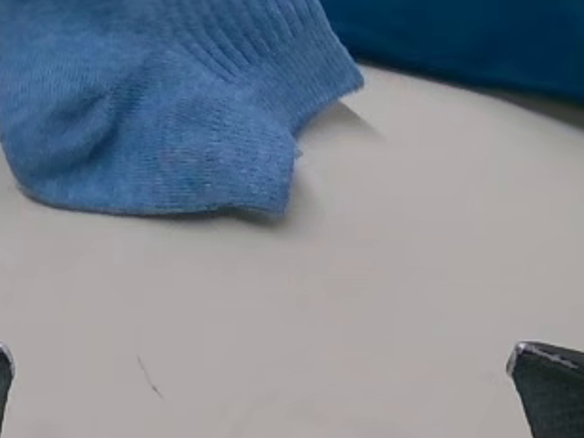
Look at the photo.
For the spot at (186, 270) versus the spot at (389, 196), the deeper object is the spot at (389, 196).
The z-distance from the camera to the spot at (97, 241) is 7.3 inches.
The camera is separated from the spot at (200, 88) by 8.2 inches.
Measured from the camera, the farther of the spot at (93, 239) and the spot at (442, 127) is the spot at (442, 127).
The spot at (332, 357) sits 7.0 inches from the camera.
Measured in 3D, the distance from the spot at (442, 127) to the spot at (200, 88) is 3.2 inches.
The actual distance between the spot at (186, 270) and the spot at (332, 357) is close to 1.7 inches.
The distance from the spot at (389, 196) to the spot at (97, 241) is 3.3 inches.
